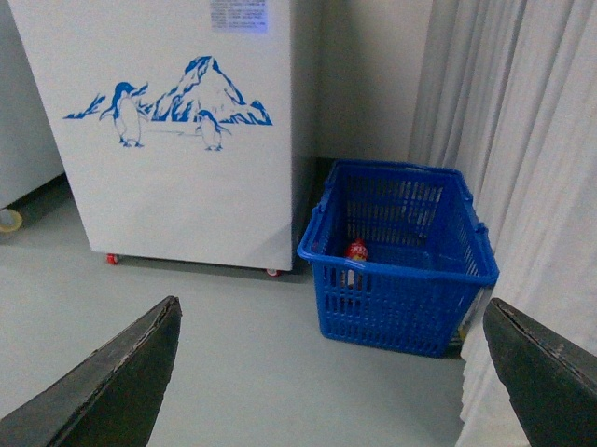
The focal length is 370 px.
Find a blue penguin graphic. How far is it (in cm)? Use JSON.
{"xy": [125, 111], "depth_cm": 74.1}
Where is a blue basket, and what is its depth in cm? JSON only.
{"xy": [405, 300], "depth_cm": 69.2}
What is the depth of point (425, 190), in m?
0.948
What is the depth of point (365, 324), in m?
0.744
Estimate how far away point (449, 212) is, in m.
0.888
